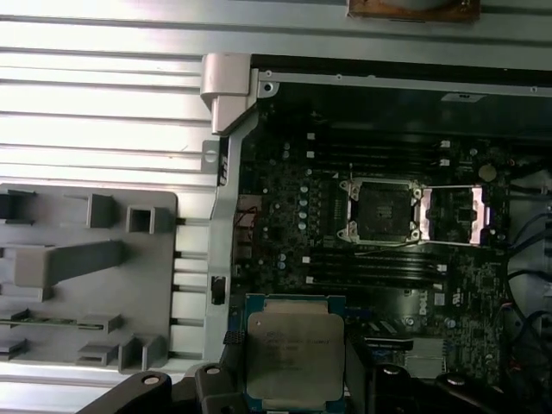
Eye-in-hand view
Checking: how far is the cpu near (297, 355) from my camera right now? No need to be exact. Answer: 15 cm
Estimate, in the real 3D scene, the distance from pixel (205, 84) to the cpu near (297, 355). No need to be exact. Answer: 19 cm
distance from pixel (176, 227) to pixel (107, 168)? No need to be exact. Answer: 11 cm
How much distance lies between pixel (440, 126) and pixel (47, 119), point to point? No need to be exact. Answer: 46 cm
